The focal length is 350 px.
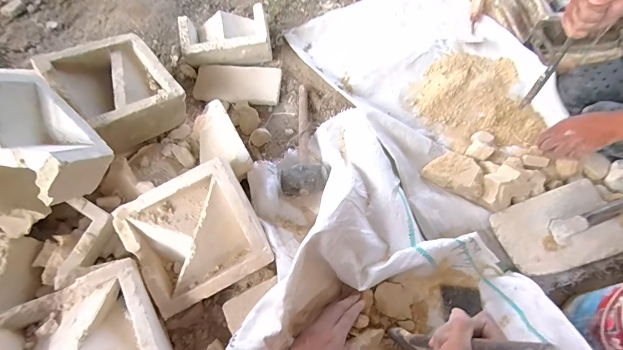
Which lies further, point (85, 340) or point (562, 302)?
point (562, 302)

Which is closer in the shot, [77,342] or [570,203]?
[77,342]

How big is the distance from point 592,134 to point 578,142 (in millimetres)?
27

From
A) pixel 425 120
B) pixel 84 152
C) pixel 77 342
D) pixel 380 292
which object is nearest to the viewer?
pixel 77 342

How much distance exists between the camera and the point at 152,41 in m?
0.912

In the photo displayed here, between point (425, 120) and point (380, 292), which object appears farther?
point (425, 120)

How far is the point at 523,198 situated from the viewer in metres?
0.686

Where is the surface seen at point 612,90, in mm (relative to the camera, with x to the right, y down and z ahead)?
(666, -186, 777)

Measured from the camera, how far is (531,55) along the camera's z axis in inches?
34.01

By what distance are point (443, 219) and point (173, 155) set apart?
22.54 inches

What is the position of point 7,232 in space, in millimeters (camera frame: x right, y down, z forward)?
(-477, 91, 552)

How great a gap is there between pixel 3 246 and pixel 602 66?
4.031 feet

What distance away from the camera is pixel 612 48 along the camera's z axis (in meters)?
0.892

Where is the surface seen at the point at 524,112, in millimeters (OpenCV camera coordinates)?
(505, -149, 834)

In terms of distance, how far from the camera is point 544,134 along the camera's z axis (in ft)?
2.479

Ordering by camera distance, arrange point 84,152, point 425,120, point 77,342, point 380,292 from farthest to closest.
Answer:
point 425,120 → point 380,292 → point 84,152 → point 77,342

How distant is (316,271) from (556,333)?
14.09 inches

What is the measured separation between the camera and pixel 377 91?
83.6cm

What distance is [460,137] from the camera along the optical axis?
80.9 cm

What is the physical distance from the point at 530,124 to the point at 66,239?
983 millimetres

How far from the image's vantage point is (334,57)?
0.890 metres

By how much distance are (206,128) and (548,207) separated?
70.8 cm

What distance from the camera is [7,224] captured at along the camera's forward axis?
1.784 ft
